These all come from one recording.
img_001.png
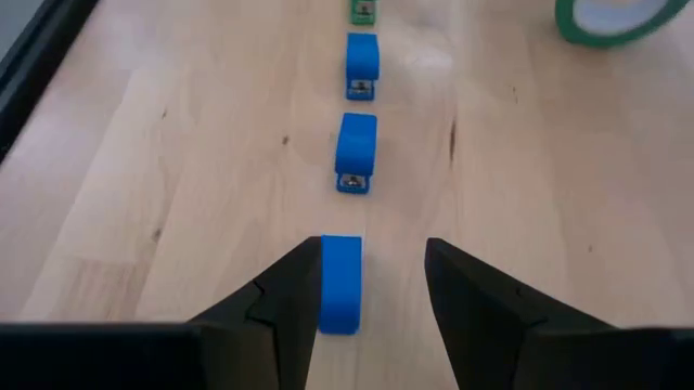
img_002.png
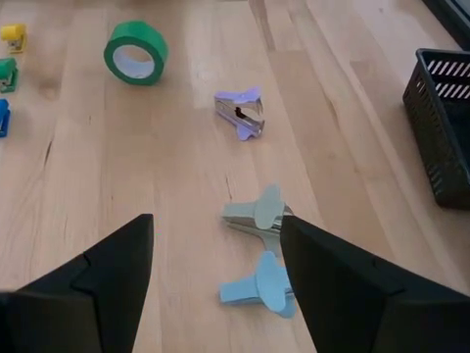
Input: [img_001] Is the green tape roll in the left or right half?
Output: right
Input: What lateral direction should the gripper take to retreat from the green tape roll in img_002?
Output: right
